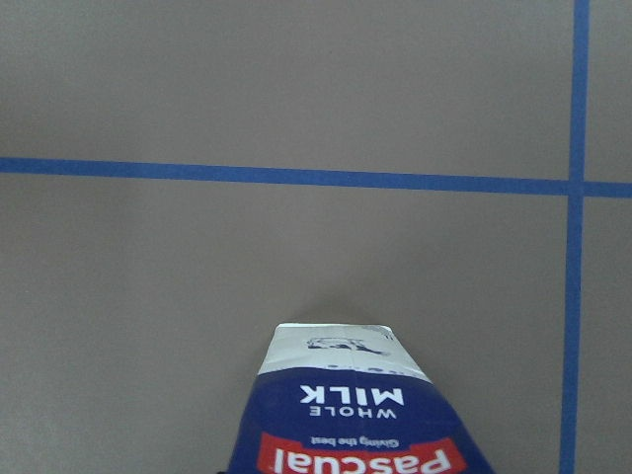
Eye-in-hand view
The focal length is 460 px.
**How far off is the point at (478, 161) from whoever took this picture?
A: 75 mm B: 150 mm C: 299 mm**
C

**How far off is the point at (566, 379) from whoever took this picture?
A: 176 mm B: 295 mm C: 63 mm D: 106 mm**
B

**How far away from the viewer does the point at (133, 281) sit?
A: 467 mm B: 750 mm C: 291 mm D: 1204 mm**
C

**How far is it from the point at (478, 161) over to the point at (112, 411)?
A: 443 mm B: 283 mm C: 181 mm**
B

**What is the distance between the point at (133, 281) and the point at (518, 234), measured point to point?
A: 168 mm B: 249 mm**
B

